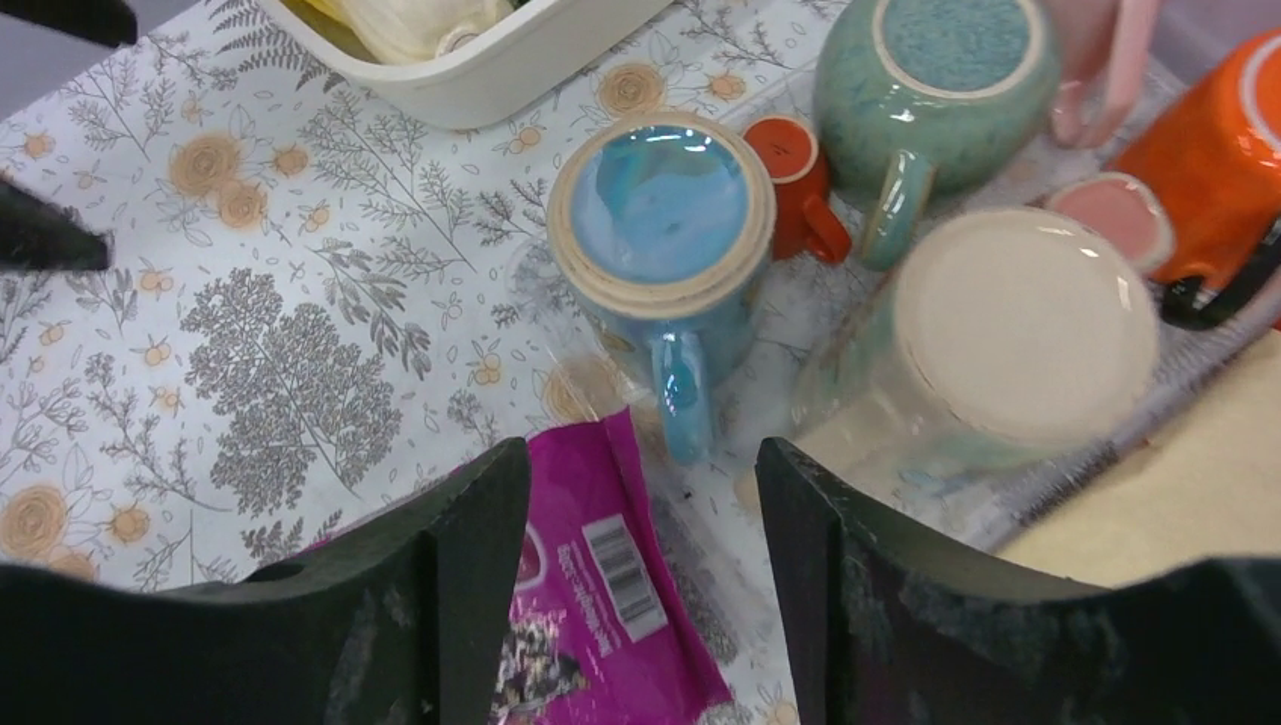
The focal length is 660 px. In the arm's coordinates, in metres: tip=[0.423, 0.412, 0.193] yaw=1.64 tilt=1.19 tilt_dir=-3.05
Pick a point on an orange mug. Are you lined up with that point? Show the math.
Orange mug: pixel (811, 233)
Going straight down, the gripper lands at: (675, 521)
Gap right in the image ≈ 0.072 m
Gap up in the image ≈ 0.138 m
Image right, in the arm's axes = (cos(yaw), sin(yaw)) = (cos(1.64), sin(1.64)) = (-0.069, 0.998)
Image up, in the arm's axes = (-sin(yaw), cos(yaw)) = (-0.998, -0.069)
Move = gap right × image right + gap up × image up = 0.072 × (-0.069, 0.998) + 0.138 × (-0.998, -0.069) = (-0.143, 0.062) m
Target = tip + move = (0.423, 0.412) + (-0.143, 0.062) = (0.280, 0.474) m
Length of the move = √((-0.143)² + 0.062²) = 0.156 m
Lined up (within 0.02 m)? 0.156 ≥ 0.02, so no
